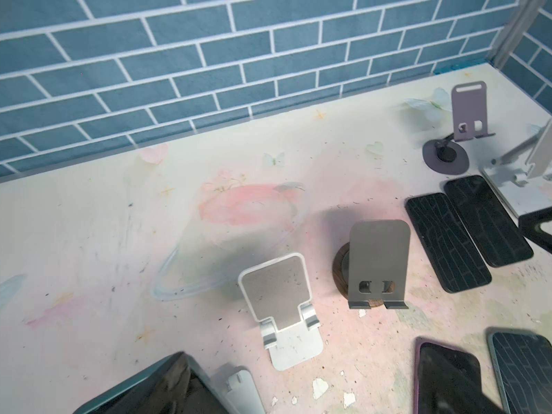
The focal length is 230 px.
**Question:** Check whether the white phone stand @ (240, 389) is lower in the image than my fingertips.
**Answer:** yes

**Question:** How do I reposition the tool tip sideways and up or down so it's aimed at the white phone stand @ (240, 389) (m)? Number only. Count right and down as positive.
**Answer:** -0.071, 0.193

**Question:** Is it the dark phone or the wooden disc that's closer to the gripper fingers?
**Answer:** dark phone

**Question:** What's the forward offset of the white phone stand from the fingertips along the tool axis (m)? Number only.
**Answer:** 0.094

